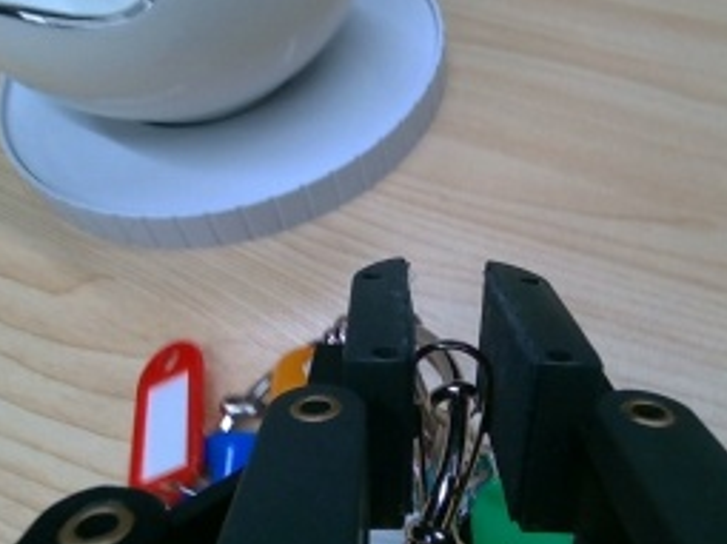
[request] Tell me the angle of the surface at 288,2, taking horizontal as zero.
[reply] 84 degrees
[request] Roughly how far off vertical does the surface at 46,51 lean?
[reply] 5 degrees
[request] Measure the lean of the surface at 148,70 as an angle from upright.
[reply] 13 degrees
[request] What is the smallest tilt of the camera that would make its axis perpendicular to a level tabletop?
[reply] 36 degrees
